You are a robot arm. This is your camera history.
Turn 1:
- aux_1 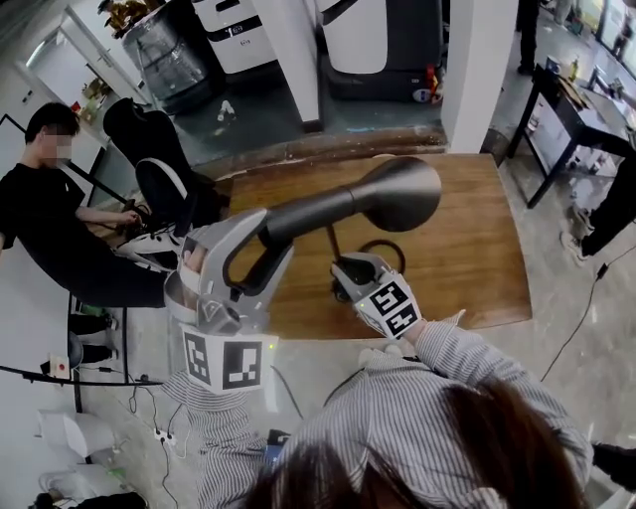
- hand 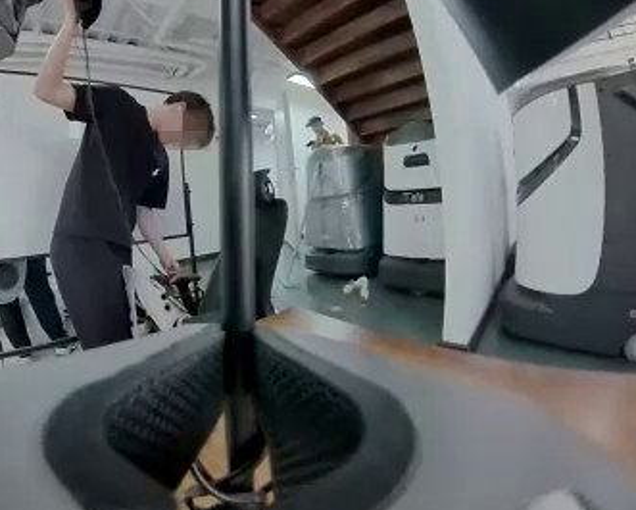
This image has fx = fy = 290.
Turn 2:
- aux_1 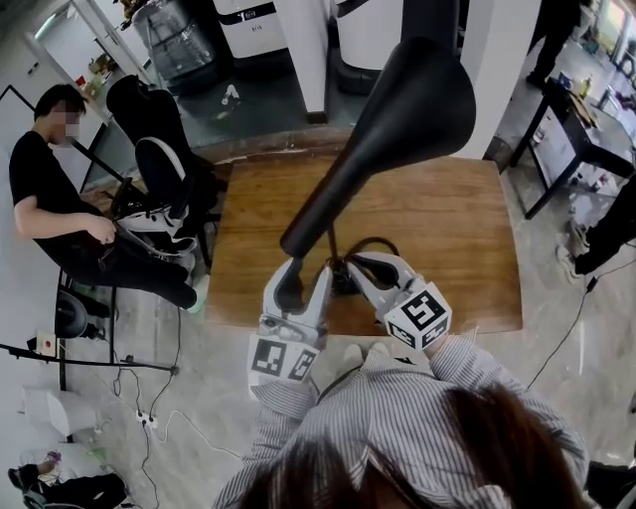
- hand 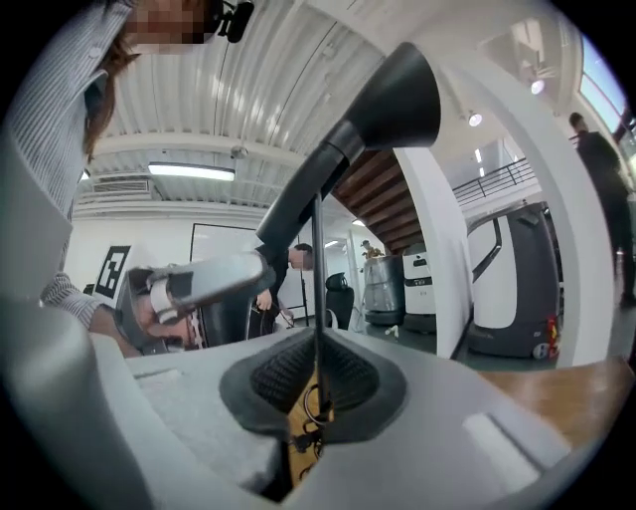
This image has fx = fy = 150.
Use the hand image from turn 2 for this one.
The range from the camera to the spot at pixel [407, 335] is 1.49 m.
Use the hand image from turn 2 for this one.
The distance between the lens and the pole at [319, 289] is 0.14 m.
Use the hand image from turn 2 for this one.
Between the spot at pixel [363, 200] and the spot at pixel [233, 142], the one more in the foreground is the spot at pixel [233, 142].
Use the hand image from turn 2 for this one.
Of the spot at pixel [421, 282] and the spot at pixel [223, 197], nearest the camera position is the spot at pixel [421, 282].
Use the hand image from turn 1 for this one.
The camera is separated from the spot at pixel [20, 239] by 0.86 m.
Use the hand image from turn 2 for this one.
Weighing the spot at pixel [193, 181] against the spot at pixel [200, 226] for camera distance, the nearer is the spot at pixel [200, 226].
